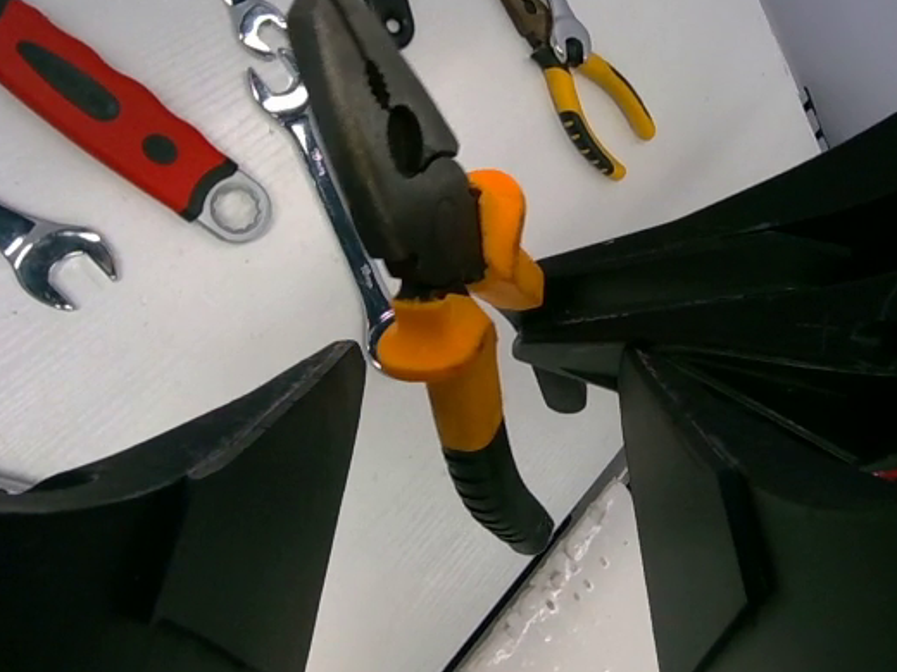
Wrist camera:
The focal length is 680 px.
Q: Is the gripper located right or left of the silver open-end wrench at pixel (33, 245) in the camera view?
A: Right
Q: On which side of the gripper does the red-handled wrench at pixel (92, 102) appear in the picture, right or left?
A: Left
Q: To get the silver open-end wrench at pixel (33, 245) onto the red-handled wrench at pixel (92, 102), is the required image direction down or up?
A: Up
